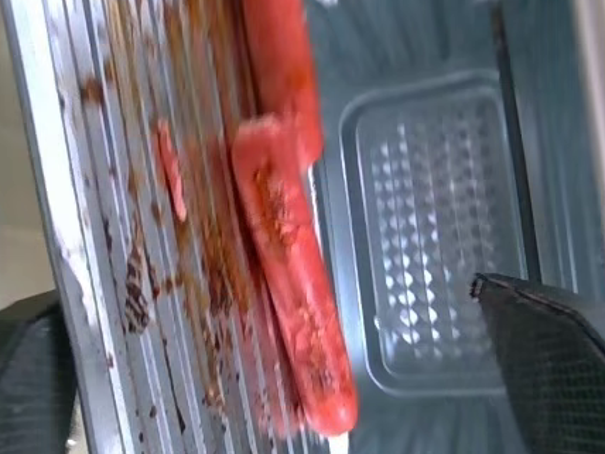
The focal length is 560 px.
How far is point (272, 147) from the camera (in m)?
0.159
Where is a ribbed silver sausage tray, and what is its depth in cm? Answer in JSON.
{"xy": [122, 10], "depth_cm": 11.4}
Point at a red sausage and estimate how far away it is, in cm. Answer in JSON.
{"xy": [266, 170], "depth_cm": 15.9}
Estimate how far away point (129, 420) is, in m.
0.091
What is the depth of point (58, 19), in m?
0.088
